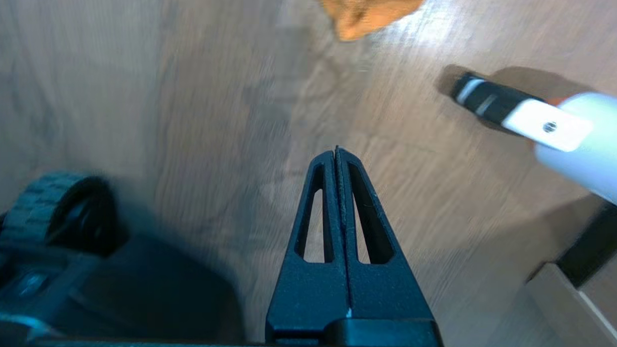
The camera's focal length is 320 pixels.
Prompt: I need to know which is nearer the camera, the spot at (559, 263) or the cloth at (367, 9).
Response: the cloth at (367, 9)

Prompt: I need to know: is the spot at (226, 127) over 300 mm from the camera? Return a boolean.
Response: true

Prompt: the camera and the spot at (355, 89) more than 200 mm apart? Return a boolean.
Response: true

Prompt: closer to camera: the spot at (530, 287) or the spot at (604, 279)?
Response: the spot at (604, 279)

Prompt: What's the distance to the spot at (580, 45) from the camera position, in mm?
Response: 351 mm

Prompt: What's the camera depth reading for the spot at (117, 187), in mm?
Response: 489 mm

